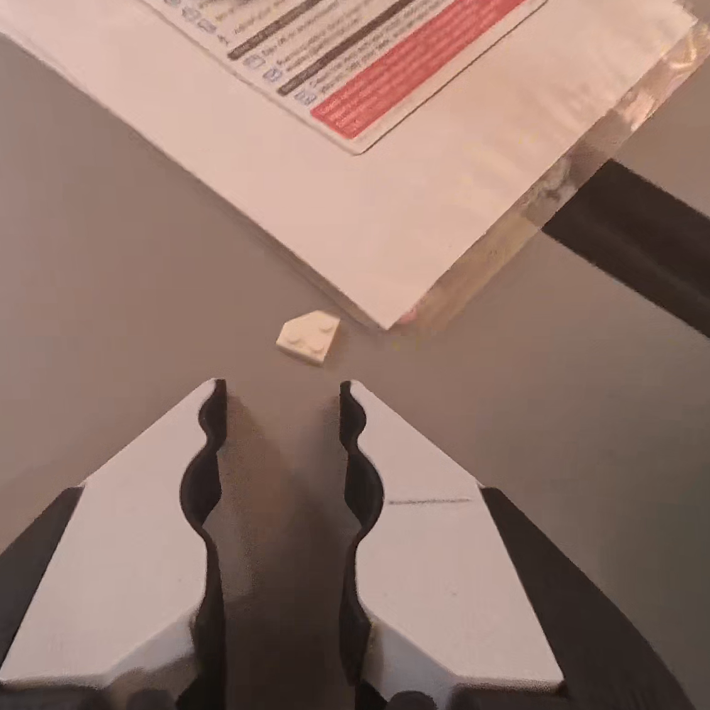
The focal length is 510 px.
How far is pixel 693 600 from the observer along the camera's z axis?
5.99 inches

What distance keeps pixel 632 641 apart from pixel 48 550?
0.09 meters

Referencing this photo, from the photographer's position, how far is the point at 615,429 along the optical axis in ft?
0.56

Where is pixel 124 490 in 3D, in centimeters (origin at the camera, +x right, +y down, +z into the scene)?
(-4.3, 2.5, 8.6)

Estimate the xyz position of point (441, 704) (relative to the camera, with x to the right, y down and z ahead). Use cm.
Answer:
(1.1, 4.5, 6.0)

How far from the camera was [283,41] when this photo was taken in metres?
0.22

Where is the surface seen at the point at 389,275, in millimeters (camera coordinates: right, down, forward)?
(9, -24, 177)

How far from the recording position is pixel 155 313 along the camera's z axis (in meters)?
0.16

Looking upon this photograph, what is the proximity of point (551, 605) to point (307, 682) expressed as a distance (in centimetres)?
8.1

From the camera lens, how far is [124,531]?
77mm

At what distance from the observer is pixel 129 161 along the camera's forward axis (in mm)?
182

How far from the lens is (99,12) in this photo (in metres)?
0.21

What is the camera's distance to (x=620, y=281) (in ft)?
0.65

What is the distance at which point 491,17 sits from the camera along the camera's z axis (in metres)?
0.24

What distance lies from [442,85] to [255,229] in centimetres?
9.9
